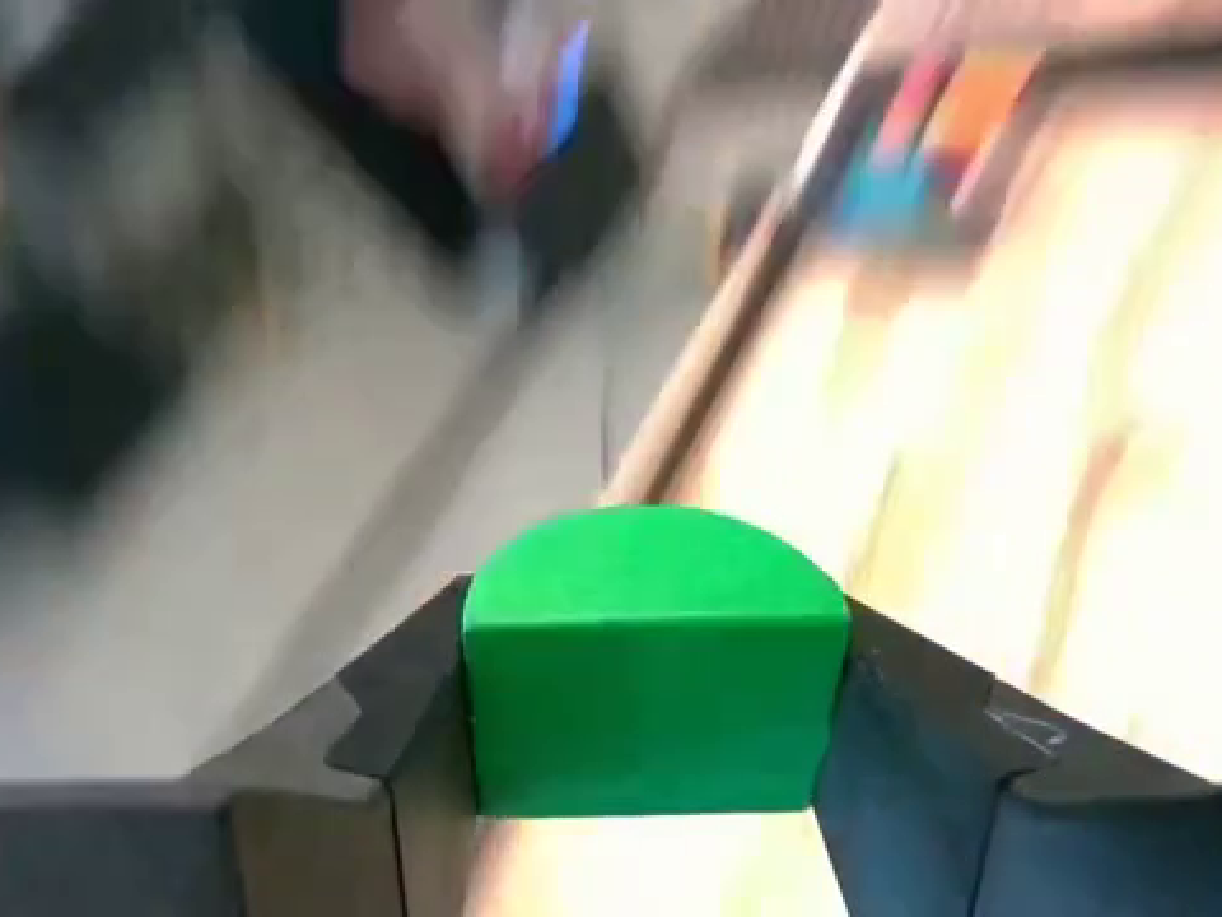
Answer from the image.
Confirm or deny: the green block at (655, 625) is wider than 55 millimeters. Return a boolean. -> False
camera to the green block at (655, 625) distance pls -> 0.081 meters
